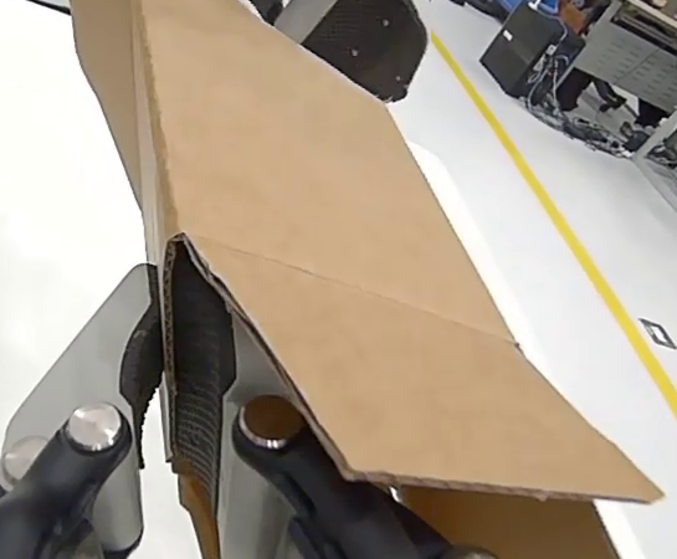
Need depth of pixel [558, 39] from the camera.
a: 7.6 metres b: 3.8 metres c: 30.0 metres d: 15.1 metres
Answer: b
Could you figure out which of pixel [470, 26] and pixel [260, 391] is farther away?
a: pixel [260, 391] b: pixel [470, 26]
Answer: b
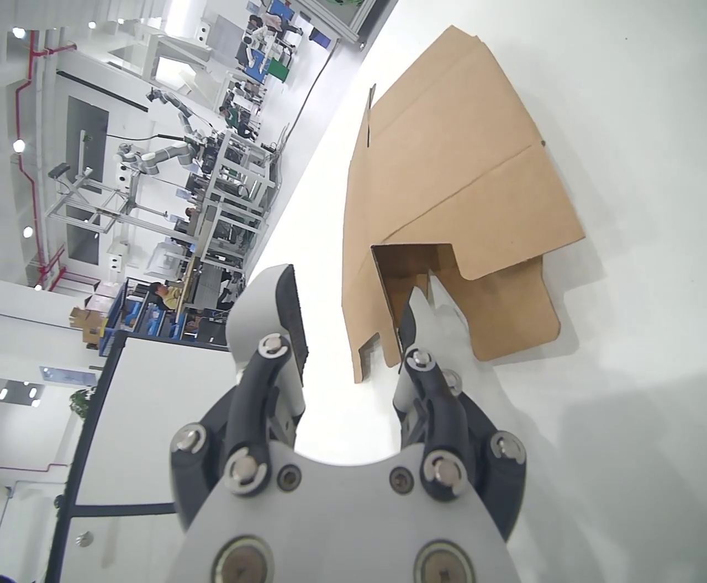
Need depth of pixel [116, 259] from the camera.
a: 10.2 metres b: 5.2 metres
Answer: b
Could you figure out which of pixel [90, 434] and pixel [117, 204] is farther away?
a: pixel [90, 434] b: pixel [117, 204]
Answer: b
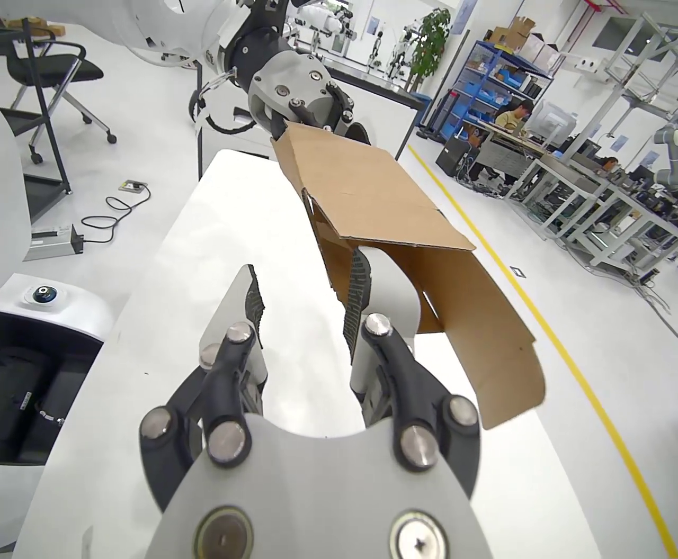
Need depth of pixel [232, 77] from the camera. Give it in m. A rough figure will do.
Answer: 0.2 metres
Could you figure out which of pixel [483, 110] and pixel [215, 242] is farther away?
a: pixel [483, 110] b: pixel [215, 242]
Answer: a
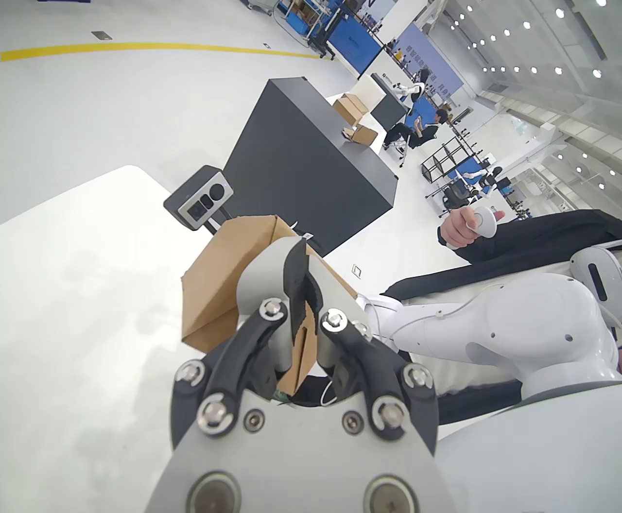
Need depth of pixel [342, 61] from the camera.
a: 6.3 metres b: 1.4 metres c: 13.5 metres d: 3.0 metres
Answer: a
Could you figure out which of pixel [306, 200] and pixel [239, 85] is farther away?
a: pixel [306, 200] b: pixel [239, 85]
Answer: b
